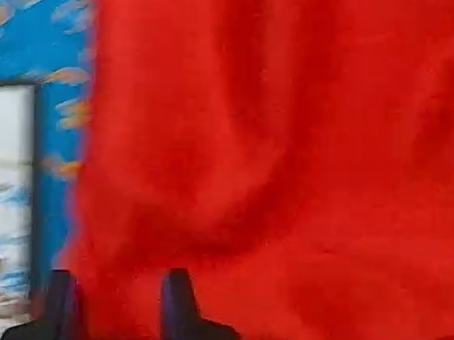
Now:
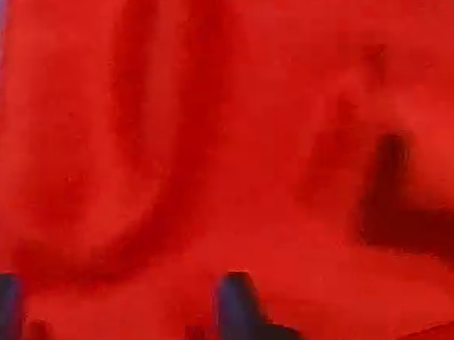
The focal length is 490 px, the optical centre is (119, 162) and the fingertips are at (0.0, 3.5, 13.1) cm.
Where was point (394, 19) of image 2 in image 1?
out of view
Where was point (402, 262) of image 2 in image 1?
out of view
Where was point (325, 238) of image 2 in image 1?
[439, 208]
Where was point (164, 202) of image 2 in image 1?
[279, 168]
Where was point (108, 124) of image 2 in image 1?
[215, 85]
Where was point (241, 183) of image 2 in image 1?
[353, 151]
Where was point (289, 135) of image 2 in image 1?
[396, 101]
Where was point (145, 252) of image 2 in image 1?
[262, 222]
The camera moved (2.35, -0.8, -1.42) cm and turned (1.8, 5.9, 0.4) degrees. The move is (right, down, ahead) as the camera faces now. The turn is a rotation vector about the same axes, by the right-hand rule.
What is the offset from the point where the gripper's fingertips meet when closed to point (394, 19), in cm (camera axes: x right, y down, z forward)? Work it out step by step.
In image 1: out of view, so can't triangulate
Depth by eye ≈ 21.2 cm
Right of the camera ≈ 13.9 cm
Down from the camera ≈ -7.2 cm
Offset = (right, down, depth) − fingertips = (13.9, -7.2, 21.2) − (0.0, 3.5, 13.1) = (13.9, -10.7, 8.1) cm
Would the fingertips close on that exact spot? no
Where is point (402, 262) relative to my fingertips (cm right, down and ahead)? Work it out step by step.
In image 1: out of view, so can't triangulate
Depth by eye ≈ 17.1 cm
Right of the camera ≈ 11.4 cm
Down from the camera ≈ 4.0 cm
Offset = (right, down, depth) − fingertips = (11.4, 4.0, 17.1) − (0.0, 3.5, 13.1) = (11.4, 0.5, 4.0) cm
Would the fingertips close on that exact spot? no
